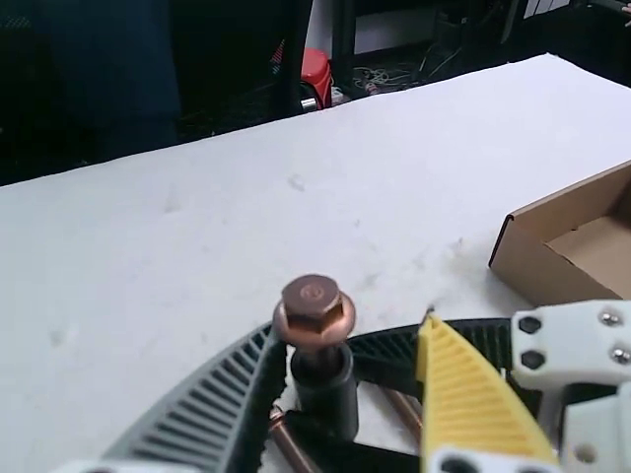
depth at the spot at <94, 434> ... 248mm
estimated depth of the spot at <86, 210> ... 397mm
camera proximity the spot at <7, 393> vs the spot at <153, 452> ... The spot at <153, 452>
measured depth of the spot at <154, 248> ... 356mm
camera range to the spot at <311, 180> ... 420mm
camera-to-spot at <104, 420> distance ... 253mm
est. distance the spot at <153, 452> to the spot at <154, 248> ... 297mm
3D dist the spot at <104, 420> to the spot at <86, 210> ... 210mm
